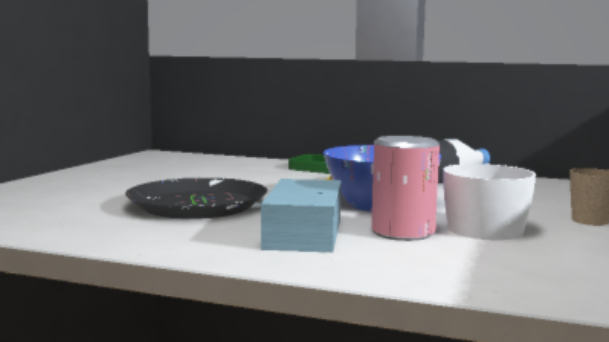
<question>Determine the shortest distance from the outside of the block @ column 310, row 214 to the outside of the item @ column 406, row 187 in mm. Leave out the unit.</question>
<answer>39</answer>
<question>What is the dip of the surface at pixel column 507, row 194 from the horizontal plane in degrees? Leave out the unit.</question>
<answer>86</answer>
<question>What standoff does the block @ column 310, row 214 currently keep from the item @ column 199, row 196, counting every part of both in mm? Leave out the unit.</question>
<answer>34</answer>
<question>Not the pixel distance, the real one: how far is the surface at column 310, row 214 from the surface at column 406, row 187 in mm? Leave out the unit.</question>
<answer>115</answer>
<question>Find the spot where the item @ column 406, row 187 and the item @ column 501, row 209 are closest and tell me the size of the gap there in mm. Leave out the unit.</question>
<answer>13</answer>
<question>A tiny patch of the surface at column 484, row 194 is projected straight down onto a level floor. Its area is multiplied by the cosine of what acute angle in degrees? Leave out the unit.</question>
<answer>86</answer>
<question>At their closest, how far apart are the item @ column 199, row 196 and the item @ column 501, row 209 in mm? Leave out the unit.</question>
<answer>233</answer>
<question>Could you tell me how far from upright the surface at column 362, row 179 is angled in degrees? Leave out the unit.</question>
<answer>24</answer>
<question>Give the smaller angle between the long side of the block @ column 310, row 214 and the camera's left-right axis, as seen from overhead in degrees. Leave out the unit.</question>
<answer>84</answer>
